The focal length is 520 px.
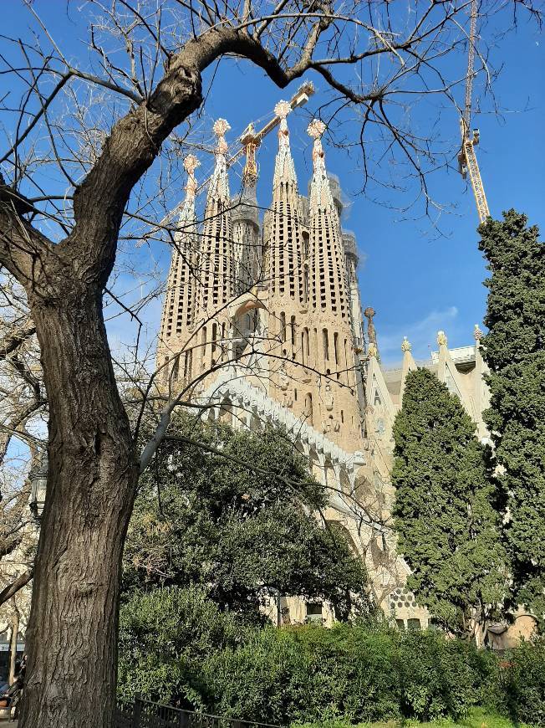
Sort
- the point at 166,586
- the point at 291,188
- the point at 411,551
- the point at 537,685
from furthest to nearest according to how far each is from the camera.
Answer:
1. the point at 291,188
2. the point at 411,551
3. the point at 166,586
4. the point at 537,685

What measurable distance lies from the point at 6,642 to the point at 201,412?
41356mm

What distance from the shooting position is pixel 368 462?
26797 mm

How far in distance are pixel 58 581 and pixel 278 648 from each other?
5837mm

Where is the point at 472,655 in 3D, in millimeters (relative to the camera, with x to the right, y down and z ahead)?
(3113, 4530, 8148)

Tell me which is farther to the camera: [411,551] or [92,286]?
[411,551]

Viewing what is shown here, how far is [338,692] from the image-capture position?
22.5 ft

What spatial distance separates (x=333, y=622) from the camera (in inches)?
360

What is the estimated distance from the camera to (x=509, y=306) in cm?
1196

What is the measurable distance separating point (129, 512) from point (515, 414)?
11.0 metres

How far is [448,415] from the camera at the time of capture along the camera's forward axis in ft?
43.4

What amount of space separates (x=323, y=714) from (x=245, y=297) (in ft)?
82.6

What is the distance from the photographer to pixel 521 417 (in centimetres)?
1119

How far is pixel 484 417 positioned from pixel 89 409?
11051 millimetres

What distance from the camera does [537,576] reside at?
1011cm

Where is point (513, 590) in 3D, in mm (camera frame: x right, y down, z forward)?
(4825, 4524, 10484)

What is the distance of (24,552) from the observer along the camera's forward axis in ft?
25.3

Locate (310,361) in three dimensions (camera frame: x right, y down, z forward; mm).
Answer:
(1978, -109, 27250)

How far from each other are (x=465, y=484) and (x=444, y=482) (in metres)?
0.47

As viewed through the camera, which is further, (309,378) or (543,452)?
(309,378)

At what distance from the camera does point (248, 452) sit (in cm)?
1187

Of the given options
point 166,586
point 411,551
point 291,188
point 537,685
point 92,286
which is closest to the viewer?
point 92,286
